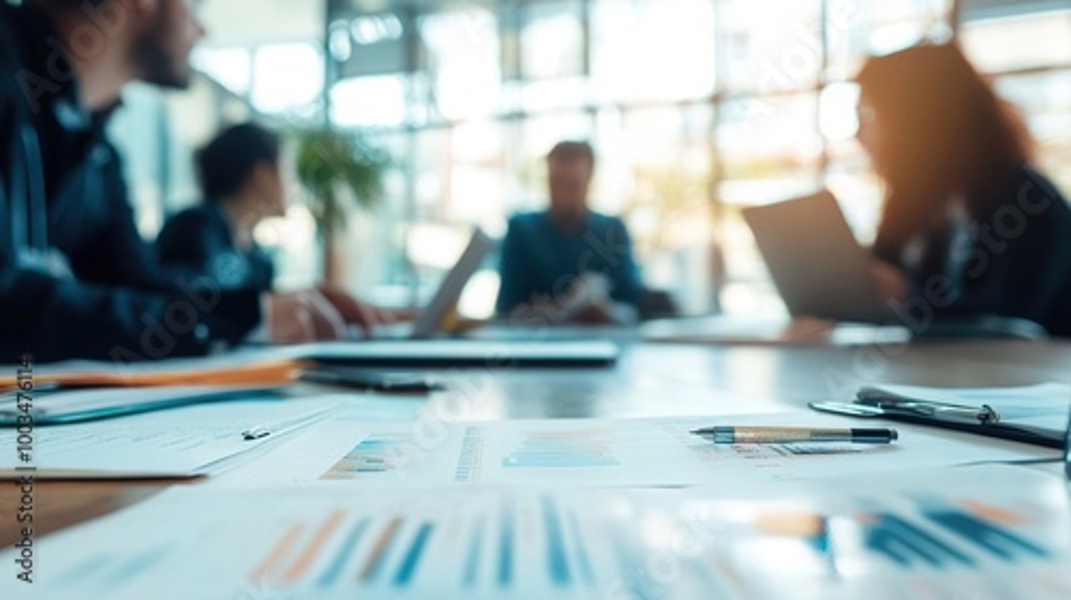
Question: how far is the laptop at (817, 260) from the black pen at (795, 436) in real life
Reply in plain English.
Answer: The real-world distance between the black pen at (795, 436) and the laptop at (817, 260) is approximately 0.87 m.

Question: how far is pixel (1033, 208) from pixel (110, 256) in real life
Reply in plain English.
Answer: The real-world distance between pixel (110, 256) and pixel (1033, 208) is approximately 1.59 m.

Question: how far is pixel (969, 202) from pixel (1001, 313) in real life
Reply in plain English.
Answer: The real-world distance between pixel (1001, 313) and pixel (969, 202) is approximately 0.21 m.

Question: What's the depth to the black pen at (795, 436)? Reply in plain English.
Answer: Relative to the camera, the black pen at (795, 436) sits at a depth of 0.64 m.

